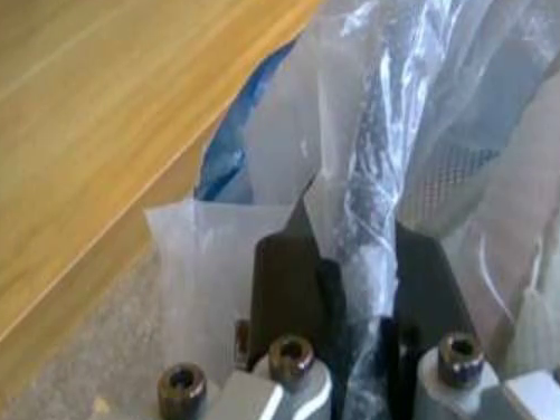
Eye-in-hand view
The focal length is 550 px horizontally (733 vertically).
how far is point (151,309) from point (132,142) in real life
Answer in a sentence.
Measured point to point, point (132,142) and point (151,309) are 0.116 m apart.
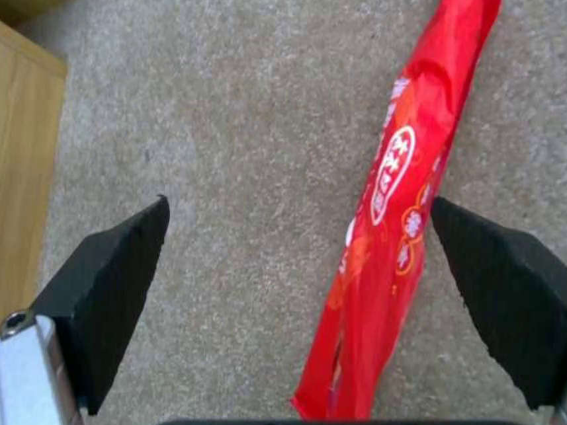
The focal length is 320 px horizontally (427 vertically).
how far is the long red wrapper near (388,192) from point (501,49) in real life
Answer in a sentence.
Measured point to point, point (501,49) and the long red wrapper near (388,192) are 0.112 m apart.
